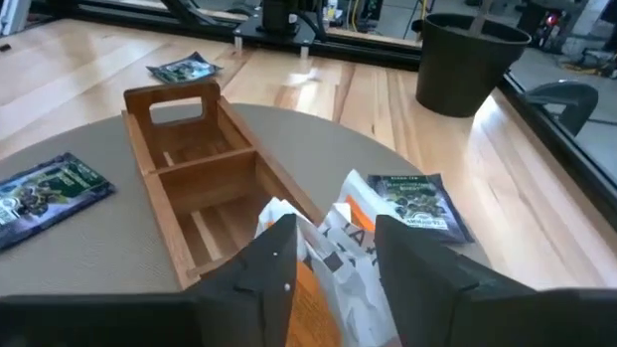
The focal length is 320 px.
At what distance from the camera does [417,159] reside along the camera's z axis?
319 millimetres

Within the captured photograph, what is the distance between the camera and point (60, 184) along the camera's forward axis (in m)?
0.23

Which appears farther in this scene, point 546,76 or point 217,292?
point 546,76

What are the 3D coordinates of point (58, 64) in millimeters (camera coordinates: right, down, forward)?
(-315, -138, 402)

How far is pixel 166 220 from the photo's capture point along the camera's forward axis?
0.530ft

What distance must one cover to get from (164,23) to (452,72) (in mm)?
452

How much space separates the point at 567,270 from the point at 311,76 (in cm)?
35.7

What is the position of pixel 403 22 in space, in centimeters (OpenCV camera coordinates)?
(102.8, -162.5, 344.4)

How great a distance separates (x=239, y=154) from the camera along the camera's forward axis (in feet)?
0.70

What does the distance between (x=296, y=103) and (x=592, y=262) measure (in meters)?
0.31

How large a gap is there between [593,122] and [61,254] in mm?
3290

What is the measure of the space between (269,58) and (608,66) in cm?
415.4

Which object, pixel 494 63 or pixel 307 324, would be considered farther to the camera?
pixel 494 63

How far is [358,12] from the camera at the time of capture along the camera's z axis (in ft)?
11.40

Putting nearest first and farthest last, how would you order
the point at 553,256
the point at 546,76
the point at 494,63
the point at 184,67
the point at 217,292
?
the point at 217,292, the point at 553,256, the point at 494,63, the point at 184,67, the point at 546,76

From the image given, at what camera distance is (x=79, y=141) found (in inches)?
11.07

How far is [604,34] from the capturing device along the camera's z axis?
3326mm

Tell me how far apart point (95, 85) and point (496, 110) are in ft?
1.65

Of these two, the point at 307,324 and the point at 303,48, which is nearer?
the point at 307,324

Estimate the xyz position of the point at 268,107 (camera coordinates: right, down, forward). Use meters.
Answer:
(-0.045, -0.074, 0.366)

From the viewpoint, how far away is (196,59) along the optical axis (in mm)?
440

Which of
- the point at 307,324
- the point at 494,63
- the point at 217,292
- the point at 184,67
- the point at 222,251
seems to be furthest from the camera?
the point at 184,67

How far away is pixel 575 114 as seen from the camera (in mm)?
424
